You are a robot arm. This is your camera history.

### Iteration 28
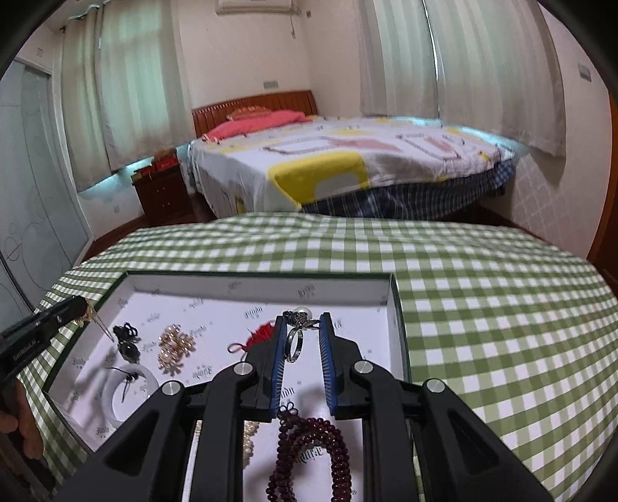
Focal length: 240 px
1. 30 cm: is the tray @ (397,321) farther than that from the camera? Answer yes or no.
No
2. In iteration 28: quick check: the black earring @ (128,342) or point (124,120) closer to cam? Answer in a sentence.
Between point (124,120) and the black earring @ (128,342), the nearer to the camera turns out to be the black earring @ (128,342).
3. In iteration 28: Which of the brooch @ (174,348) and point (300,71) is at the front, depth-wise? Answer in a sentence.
Comparing how far the brooch @ (174,348) and point (300,71) are from the camera, the nearer is the brooch @ (174,348).

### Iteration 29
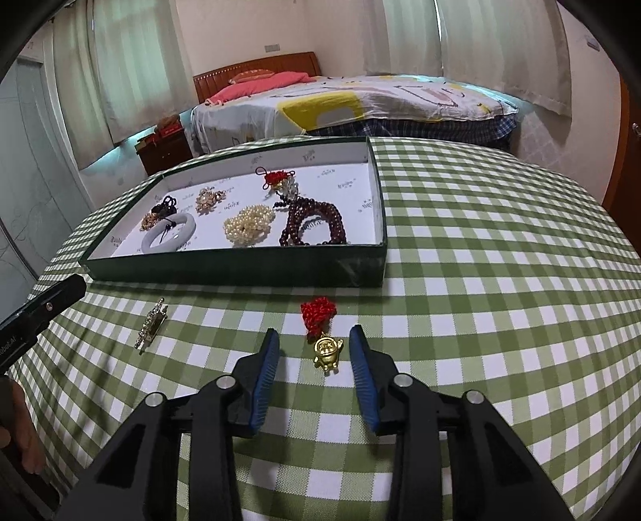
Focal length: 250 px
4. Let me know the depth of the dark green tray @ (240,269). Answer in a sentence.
The camera depth at the dark green tray @ (240,269) is 15.4 cm.

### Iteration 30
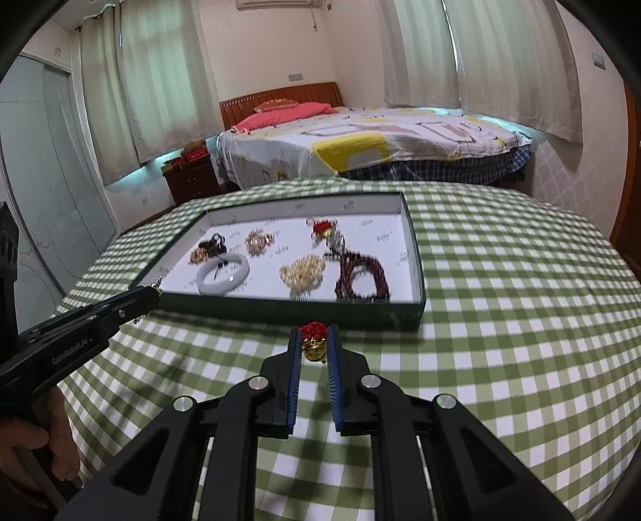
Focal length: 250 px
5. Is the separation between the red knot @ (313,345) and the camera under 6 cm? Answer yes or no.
No
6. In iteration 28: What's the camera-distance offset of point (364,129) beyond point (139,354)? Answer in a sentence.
Measured from the camera, point (364,129) sits behind point (139,354) by 72.9 cm.
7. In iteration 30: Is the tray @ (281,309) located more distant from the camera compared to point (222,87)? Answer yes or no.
No
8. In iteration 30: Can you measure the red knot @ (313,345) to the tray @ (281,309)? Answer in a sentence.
The real-world distance between the red knot @ (313,345) and the tray @ (281,309) is approximately 7.1 cm.
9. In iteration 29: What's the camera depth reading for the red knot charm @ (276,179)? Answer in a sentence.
The z-distance from the camera to the red knot charm @ (276,179) is 25.9 cm.
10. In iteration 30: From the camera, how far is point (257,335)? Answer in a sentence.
The camera sees point (257,335) at a depth of 20.8 cm.
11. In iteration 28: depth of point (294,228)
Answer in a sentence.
The camera is separated from point (294,228) by 37.5 cm.
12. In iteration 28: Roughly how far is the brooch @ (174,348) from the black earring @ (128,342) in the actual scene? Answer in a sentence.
A string stretched from the brooch @ (174,348) to the black earring @ (128,342) would measure 6.6 cm.
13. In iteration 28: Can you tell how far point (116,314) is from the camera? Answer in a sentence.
From the lens, point (116,314) is about 23.8 cm away.
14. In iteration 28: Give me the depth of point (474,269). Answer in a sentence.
Point (474,269) sits 22.4 cm from the camera.
